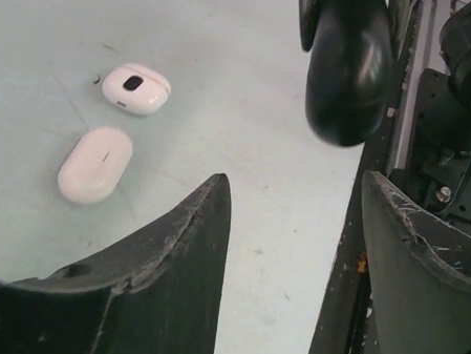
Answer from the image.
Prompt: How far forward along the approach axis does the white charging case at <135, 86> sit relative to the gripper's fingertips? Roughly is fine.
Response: Approximately 19 cm.

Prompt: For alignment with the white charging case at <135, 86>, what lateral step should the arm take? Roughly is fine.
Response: Left 14 cm.

